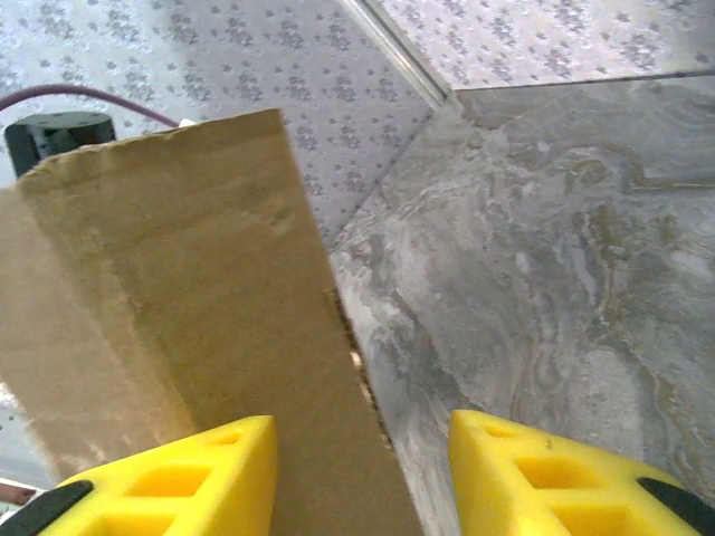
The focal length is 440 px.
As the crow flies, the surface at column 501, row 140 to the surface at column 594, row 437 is 44 cm.
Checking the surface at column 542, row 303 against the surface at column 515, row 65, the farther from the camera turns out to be the surface at column 515, row 65.
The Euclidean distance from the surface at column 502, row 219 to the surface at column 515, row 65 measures 27 cm.
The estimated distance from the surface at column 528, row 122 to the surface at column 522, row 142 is 4 cm.
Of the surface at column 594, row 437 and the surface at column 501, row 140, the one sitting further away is the surface at column 501, row 140.
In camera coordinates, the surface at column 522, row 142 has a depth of 59 cm.
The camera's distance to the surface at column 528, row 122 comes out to 60 cm.
